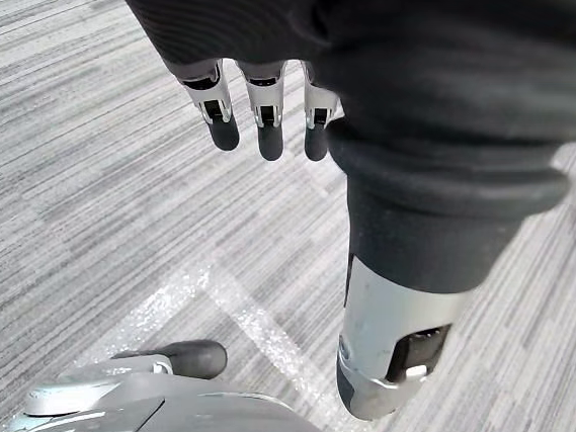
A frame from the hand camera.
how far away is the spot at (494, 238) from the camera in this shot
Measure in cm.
6 cm
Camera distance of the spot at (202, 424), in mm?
143 mm
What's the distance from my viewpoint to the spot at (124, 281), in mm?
525 mm
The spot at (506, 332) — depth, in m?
0.74 m
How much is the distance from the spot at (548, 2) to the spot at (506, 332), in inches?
36 in
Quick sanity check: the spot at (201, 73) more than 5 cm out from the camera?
yes
